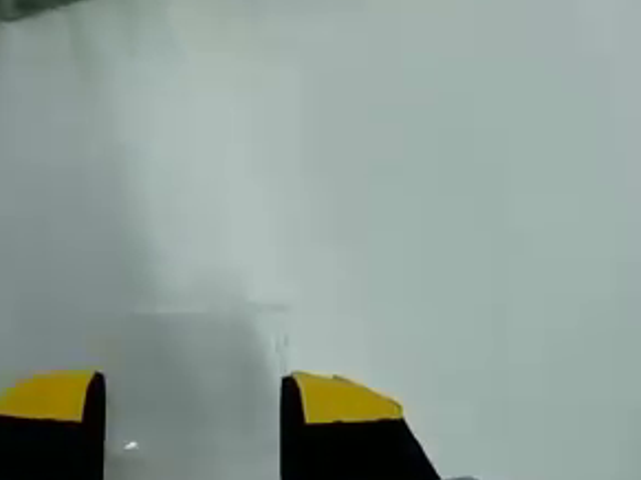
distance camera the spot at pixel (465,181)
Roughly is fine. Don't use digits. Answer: eighteen centimetres
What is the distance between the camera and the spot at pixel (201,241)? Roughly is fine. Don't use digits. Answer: fifteen centimetres
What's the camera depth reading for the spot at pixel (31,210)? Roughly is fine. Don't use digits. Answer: thirteen centimetres
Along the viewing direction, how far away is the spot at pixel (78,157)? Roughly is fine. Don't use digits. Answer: fourteen centimetres
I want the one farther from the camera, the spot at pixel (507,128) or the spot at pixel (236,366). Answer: the spot at pixel (507,128)
